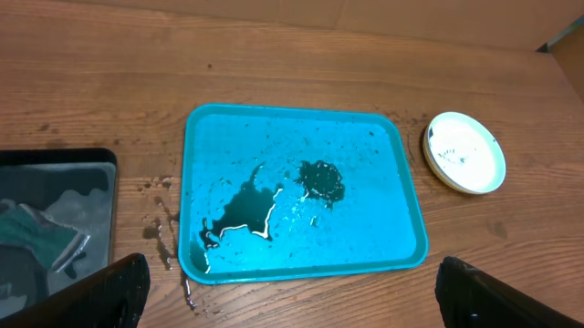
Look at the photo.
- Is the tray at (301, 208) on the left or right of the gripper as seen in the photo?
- That's right.
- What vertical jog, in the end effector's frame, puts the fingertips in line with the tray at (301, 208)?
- Go 21.3 centimetres down.
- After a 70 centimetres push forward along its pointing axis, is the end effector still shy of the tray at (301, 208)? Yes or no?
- no
